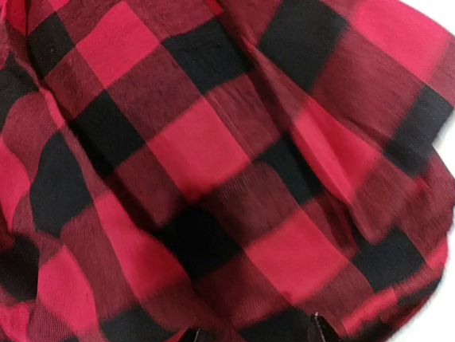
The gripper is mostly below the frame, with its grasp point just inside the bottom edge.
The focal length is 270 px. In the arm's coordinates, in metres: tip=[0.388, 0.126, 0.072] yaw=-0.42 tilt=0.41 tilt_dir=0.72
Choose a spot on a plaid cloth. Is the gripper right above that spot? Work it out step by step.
Plaid cloth: at (223, 169)
Going straight down, the gripper lands at: (243, 285)
Gap right in the image ≈ -0.008 m
Gap up in the image ≈ 0.061 m
Image right, in the arm's axes = (cos(yaw), sin(yaw)) = (cos(-0.42), sin(-0.42)) = (0.913, -0.408)
Image up, in the arm's axes = (-sin(yaw), cos(yaw)) = (0.408, 0.913)
Move = gap right * image right + gap up * image up = -0.008 * (0.913, -0.408) + 0.061 * (0.408, 0.913) = (0.018, 0.059) m
New position = tip + move = (0.388, 0.126) + (0.018, 0.059) = (0.406, 0.185) m
Length of the move = sqrt(0.018^2 + 0.059^2) = 0.062 m
Lined up (within 0.02 m)? 0.062 >= 0.02, so no
